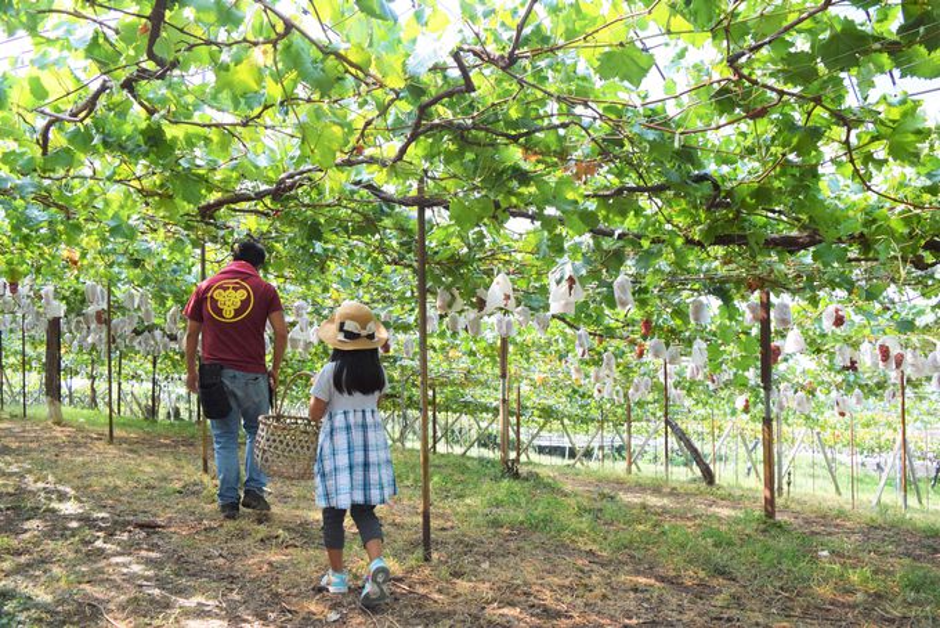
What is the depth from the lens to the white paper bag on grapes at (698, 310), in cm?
572.7
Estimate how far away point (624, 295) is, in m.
4.621
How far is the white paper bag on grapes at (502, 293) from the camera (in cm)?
443.4
